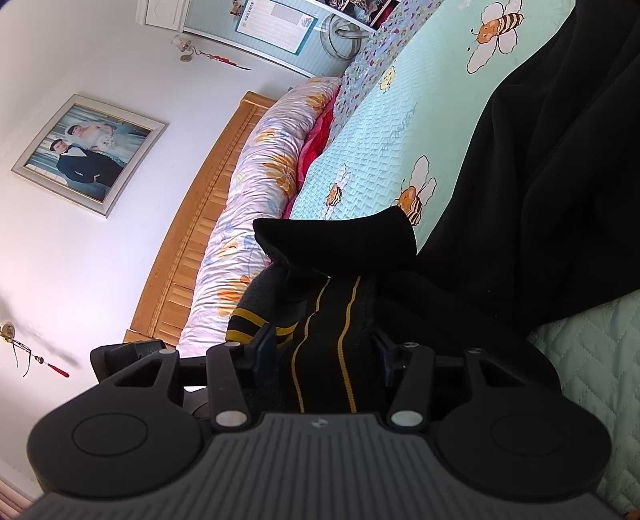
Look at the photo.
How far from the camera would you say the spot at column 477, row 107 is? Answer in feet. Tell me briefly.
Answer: 1.0 ft or so.
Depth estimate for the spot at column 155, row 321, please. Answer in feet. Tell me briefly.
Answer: About 3.9 ft from the camera.
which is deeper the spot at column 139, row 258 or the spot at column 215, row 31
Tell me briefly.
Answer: The spot at column 215, row 31 is deeper.
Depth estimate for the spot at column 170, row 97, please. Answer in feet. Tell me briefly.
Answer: 5.6 ft from the camera.
